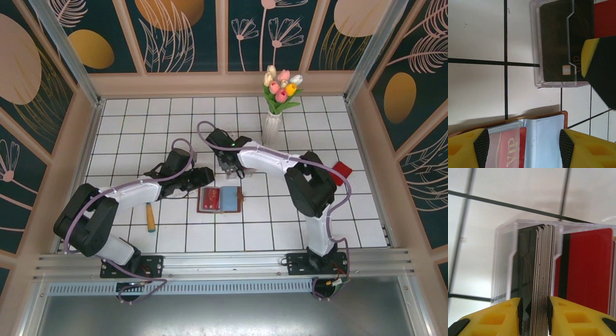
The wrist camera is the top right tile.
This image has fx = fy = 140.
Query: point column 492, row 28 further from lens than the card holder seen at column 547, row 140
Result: no
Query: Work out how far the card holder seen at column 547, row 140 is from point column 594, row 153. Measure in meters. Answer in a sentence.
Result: The card holder seen at column 547, row 140 and point column 594, row 153 sit about 0.115 m from each other.
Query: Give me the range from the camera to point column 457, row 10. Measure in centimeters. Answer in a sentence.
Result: Point column 457, row 10 is at a depth of 11.2 cm.
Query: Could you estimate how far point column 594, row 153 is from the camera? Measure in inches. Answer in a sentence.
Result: Point column 594, row 153 appears at a camera distance of 2.9 in.
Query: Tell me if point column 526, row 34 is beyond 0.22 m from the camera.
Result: no
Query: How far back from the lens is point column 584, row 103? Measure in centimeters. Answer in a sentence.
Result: Along the camera's viewing axis, point column 584, row 103 is 26.8 cm out.
